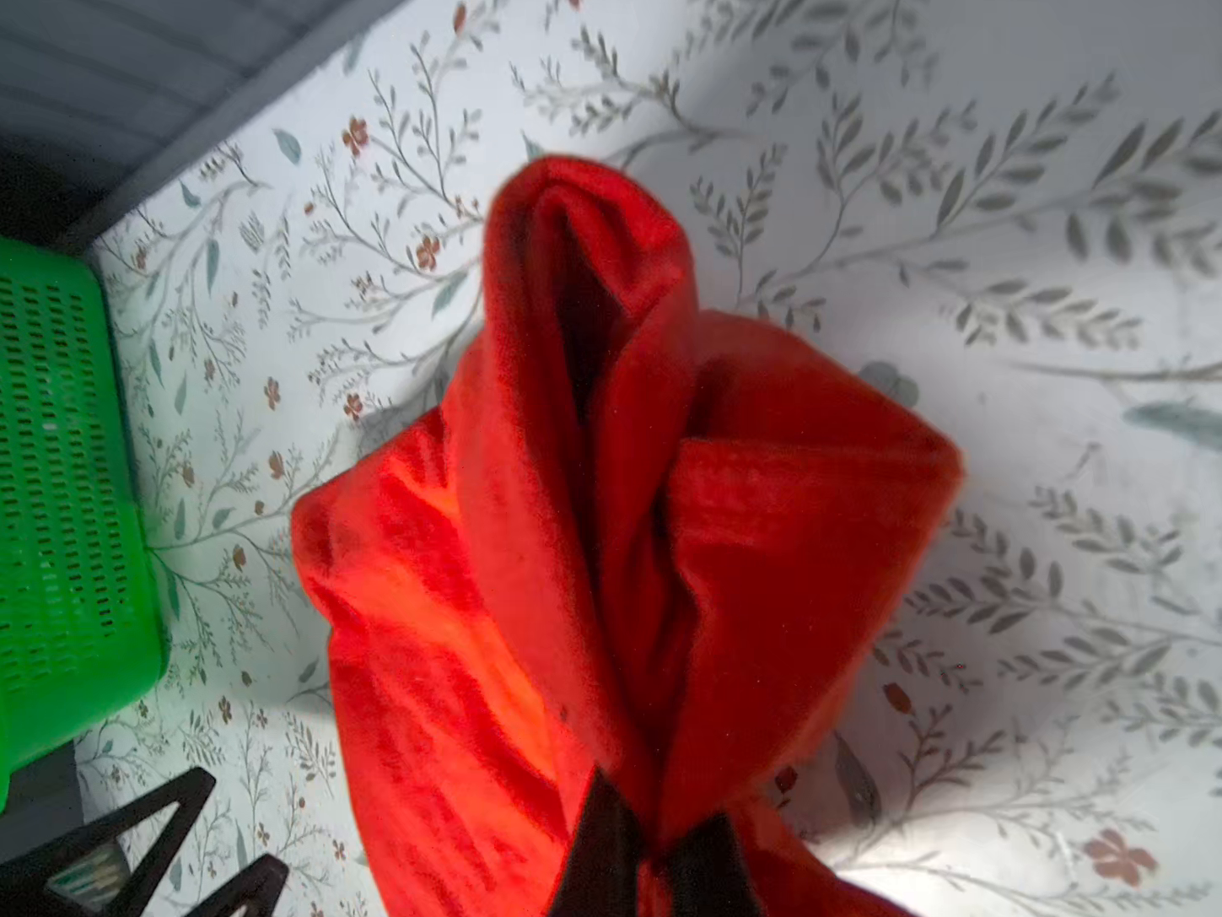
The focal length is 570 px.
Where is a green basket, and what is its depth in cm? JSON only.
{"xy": [8, 471], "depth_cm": 34.9}
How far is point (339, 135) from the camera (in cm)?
28.7
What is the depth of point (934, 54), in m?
0.163
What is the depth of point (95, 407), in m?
0.397
